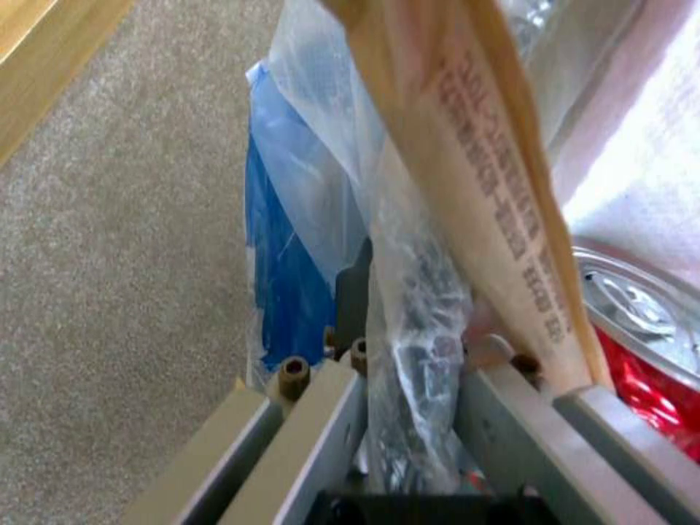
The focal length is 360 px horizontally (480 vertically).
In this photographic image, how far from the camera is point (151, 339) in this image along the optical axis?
354mm

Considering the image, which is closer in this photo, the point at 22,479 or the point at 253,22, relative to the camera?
the point at 22,479

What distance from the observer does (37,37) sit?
0.851ft

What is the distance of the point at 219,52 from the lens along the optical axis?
0.400 meters

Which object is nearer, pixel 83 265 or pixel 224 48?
pixel 83 265

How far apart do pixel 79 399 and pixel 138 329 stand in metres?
0.065

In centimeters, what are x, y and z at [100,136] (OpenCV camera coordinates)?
(-23.9, -9.4, 34.0)

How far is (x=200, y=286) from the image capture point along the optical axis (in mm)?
383

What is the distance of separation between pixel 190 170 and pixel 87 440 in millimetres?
216

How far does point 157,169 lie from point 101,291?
104mm

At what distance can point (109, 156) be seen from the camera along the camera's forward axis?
1.123ft

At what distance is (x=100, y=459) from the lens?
12.82 inches

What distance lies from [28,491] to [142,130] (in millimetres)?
262

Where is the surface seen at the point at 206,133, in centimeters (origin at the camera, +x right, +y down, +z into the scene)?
(-15.6, -10.9, 39.0)

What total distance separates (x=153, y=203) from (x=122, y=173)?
3.4 centimetres

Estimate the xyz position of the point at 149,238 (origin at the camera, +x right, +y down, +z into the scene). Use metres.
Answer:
(-0.201, -0.021, 0.356)

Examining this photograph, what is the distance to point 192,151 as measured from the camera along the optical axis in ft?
1.251

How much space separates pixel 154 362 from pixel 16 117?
0.631 feet

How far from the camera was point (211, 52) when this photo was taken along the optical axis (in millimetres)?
395

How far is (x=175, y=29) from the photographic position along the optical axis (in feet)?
1.242
